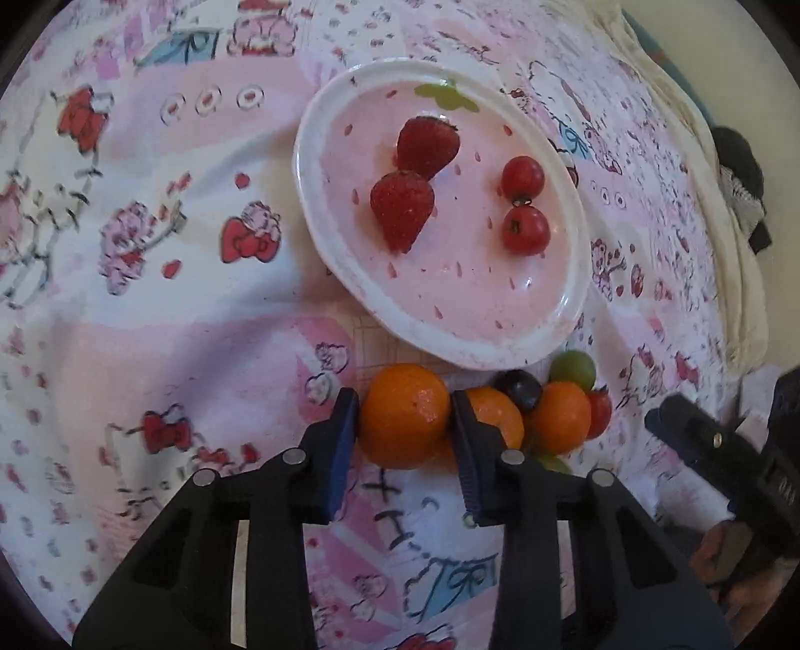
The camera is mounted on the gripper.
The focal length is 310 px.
[request] hey, in this photo is the cloth at 179,330 on the left or right side of the strawberry at 401,199?
A: right B: left
[reply] B
[request] left or right: which way does the plate at 470,303 go to reach the cloth at 179,330?
A: right B: left
[reply] B
[request] is the strawberry at 401,199 more than 6 cm across
A: Yes B: No
[reply] B
[request] In this photo, which way must the strawberry at 401,199 travel vertically to reach the cloth at 179,330: up or down?
A: down B: up
[reply] A
[request] hey, quick one: if someone slid the plate at 470,303 over to the cloth at 179,330, would it be getting closer to the camera or farther from it?
A: farther B: closer
[reply] B
[request] Does the strawberry at 401,199 have to move farther from or closer to the camera to get to the cloth at 179,330?
A: closer B: farther
[reply] A
